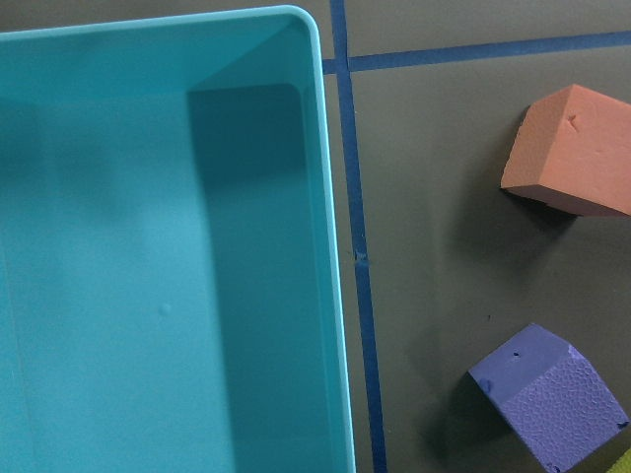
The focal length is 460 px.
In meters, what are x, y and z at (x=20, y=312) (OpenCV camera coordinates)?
(-0.213, 0.053, 0.329)

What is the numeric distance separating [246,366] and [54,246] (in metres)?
0.161

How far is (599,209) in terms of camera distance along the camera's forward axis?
0.281 meters

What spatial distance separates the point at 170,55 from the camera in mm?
255

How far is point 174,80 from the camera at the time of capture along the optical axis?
0.297 m

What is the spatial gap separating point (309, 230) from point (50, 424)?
0.238m

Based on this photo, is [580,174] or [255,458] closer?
[580,174]

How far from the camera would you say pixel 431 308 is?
33.3 cm

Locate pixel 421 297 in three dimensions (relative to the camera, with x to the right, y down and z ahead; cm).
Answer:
(7.6, 4.2, 33.2)

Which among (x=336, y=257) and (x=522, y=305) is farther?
(x=522, y=305)

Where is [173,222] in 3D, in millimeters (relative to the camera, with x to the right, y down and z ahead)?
(-101, -12, 325)

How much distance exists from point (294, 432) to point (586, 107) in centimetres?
28.9

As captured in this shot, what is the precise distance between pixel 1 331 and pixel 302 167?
0.799ft

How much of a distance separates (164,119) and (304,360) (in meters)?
0.197

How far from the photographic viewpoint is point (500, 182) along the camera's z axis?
12.81 inches

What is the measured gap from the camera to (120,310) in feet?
1.081

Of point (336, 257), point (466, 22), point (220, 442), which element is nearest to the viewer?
point (336, 257)

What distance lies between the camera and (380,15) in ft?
1.034

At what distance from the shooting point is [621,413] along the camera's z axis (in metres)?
0.278

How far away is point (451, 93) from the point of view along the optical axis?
12.58 inches

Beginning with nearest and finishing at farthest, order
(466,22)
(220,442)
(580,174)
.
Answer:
(580,174) < (466,22) < (220,442)

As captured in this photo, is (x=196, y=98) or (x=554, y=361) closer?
(x=554, y=361)

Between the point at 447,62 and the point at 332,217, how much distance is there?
16.6 cm
